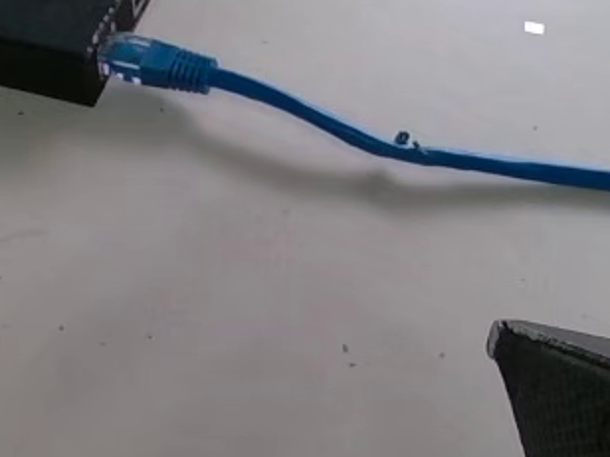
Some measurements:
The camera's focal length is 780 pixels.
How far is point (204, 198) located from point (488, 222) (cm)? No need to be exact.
7
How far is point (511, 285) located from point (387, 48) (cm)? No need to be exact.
8
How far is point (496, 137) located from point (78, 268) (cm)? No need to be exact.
12
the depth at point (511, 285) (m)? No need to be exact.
0.19
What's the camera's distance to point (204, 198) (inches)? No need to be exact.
8
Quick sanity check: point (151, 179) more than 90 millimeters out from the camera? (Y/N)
Y
